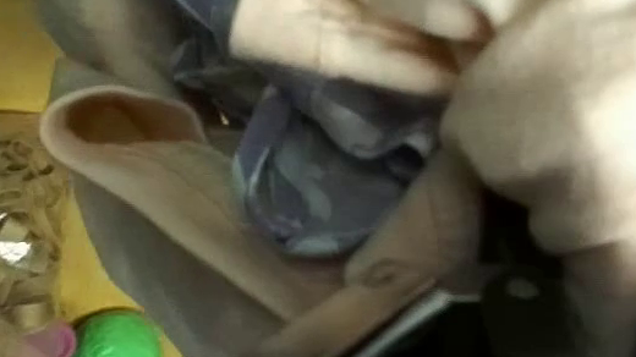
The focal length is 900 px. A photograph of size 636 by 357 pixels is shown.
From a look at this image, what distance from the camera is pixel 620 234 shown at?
129mm

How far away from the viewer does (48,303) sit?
0.554m

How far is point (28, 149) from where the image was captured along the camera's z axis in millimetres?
578

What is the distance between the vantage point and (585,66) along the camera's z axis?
0.404 ft

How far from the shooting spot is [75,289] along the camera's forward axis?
2.352ft

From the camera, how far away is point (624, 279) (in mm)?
131

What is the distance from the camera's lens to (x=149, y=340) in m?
0.738

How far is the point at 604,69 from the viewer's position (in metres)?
0.122
